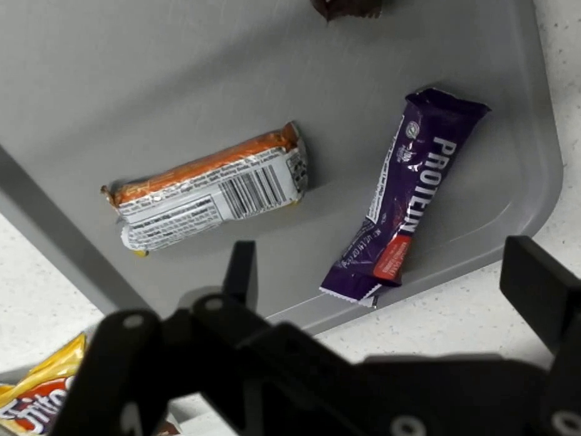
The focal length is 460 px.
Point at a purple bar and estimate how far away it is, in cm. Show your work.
Position in the image: (408, 198)
Opposite edges: (346, 300), (452, 95)
Size in the image = √((452 - 346)² + (300 - 95)²) = 231 px
True size ≈ 14.3 cm
Depth = focal length · true size / size in the image = 460 · 14.3 / 231 = 28.5 cm
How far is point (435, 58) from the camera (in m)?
0.250
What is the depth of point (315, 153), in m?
0.275
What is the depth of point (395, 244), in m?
0.272
